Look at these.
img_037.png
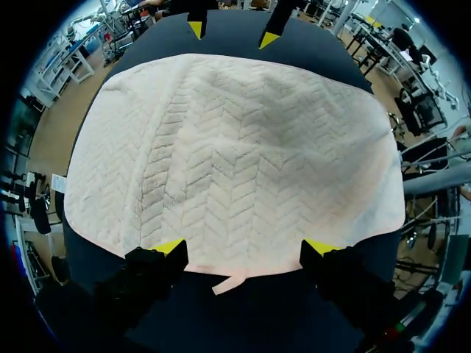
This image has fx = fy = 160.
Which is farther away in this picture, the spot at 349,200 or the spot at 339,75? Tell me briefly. The spot at 339,75 is more distant.
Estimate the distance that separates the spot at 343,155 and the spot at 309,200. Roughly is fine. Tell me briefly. Somewhere around 9 cm.
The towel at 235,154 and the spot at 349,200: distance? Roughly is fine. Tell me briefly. About 17 cm, straight-line.
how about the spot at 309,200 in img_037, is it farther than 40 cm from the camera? nope
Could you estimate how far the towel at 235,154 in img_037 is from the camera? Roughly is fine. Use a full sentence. The camera is 18 cm from the towel at 235,154 in img_037.
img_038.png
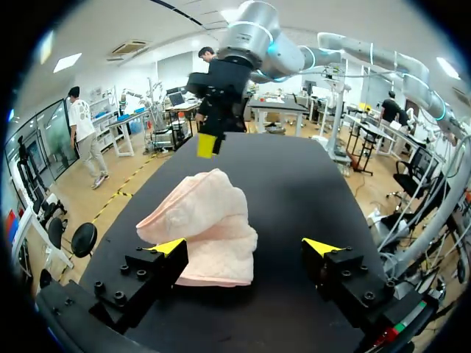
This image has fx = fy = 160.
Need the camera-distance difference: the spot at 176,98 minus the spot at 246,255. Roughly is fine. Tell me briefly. The spot at 176,98 sits 171 cm further back.
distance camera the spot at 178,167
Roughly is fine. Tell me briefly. I'd estimate 54 cm.
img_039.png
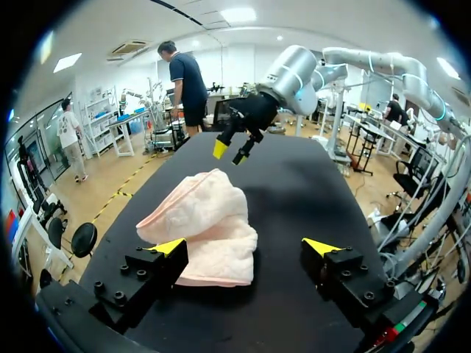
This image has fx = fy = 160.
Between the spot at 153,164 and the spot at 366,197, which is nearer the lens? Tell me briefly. Pretty sure it's the spot at 366,197.
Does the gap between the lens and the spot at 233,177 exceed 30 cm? yep
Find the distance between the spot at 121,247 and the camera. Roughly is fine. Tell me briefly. I'd say 26 cm.
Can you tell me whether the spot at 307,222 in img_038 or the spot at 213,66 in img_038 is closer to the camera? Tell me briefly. The spot at 213,66 in img_038 sits closer.
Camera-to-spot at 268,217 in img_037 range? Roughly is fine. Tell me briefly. Depth: 17 cm.
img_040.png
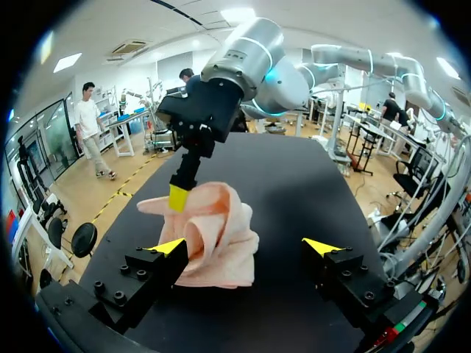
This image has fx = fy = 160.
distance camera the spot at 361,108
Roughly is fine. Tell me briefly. 319 cm or so.
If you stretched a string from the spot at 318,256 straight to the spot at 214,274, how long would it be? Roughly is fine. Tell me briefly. Looks like 18 cm.
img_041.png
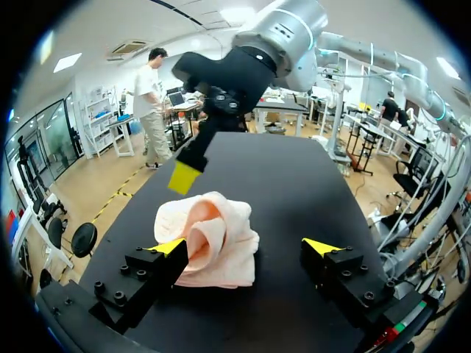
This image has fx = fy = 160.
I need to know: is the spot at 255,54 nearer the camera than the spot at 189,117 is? yep
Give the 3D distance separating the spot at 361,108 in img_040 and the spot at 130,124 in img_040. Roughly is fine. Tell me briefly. About 674 cm, straight-line.
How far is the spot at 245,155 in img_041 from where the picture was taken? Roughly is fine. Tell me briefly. Looks like 60 cm.
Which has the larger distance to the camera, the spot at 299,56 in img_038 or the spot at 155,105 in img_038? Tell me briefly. The spot at 155,105 in img_038, I'd say.
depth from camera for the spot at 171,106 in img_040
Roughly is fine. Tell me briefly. 17 cm.
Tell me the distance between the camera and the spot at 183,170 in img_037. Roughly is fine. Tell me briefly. 17 cm or so.
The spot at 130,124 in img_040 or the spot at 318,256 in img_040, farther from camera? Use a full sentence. The spot at 130,124 in img_040 is the more distant one.
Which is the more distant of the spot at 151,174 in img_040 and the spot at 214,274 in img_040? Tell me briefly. The spot at 151,174 in img_040, it's more distant.
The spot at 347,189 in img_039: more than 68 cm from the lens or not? nope
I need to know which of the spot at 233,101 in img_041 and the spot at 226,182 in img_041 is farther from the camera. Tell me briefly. My answer is the spot at 226,182 in img_041.
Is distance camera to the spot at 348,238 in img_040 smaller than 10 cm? nope
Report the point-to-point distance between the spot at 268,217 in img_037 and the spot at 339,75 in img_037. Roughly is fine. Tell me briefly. Somewhere around 34 cm.
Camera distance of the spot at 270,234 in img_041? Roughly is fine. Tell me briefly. Around 31 cm.
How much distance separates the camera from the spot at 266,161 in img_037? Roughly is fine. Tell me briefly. About 18 cm from the camera.
